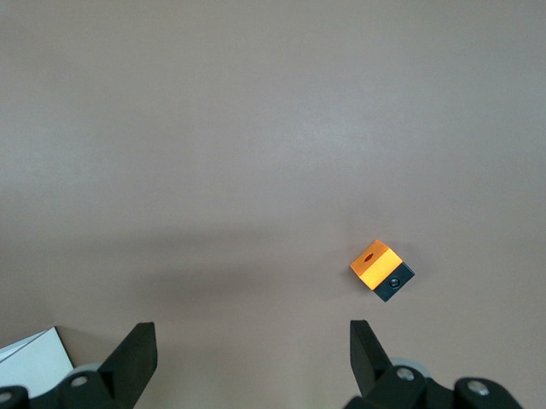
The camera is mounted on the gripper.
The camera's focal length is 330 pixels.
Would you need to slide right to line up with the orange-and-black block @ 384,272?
Yep
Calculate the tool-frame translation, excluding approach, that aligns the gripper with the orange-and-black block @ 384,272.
Right: 19.9 cm, then down: 9.7 cm
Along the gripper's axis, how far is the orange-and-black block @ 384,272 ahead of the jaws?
Approximately 38.2 cm
